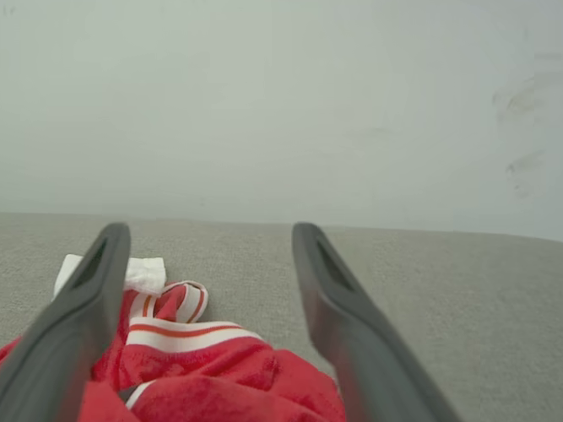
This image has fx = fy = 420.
Euclidean point [10, 93]–the garment near [219, 419] (inches):
25.6
the garment near [219, 419] distance to camera (inches):
6.7
Euclidean distance point [217, 92] to point [455, 278] (inches):
15.8
